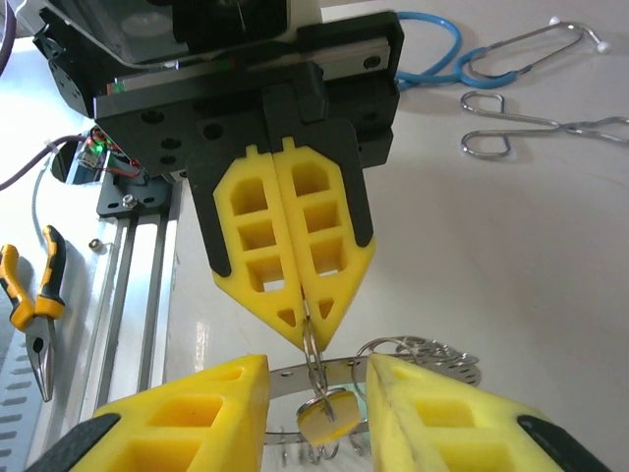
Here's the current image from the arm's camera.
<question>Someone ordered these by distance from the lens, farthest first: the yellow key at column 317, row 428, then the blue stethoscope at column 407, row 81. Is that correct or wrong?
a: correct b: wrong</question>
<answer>b: wrong</answer>
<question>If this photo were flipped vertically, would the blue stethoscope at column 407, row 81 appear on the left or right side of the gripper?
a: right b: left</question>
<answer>a: right</answer>
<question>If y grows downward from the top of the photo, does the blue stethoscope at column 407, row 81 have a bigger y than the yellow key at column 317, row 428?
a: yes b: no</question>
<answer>b: no</answer>
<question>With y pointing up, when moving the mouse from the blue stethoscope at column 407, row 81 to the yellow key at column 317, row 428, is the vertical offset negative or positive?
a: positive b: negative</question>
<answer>b: negative</answer>
